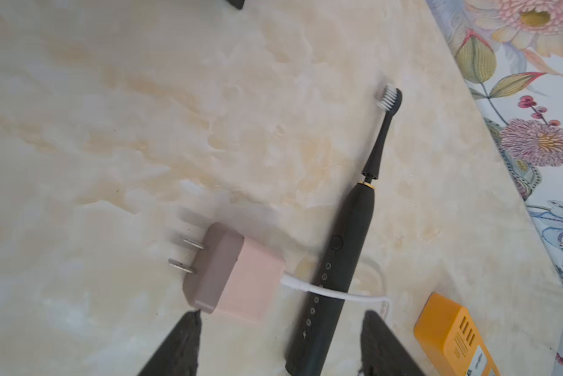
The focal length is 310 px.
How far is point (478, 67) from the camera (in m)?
0.352
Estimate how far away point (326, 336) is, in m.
0.213
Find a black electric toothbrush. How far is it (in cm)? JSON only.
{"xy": [321, 312], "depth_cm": 21.3}
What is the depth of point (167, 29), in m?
0.165
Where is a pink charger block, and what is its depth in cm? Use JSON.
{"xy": [233, 284], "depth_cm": 16.5}
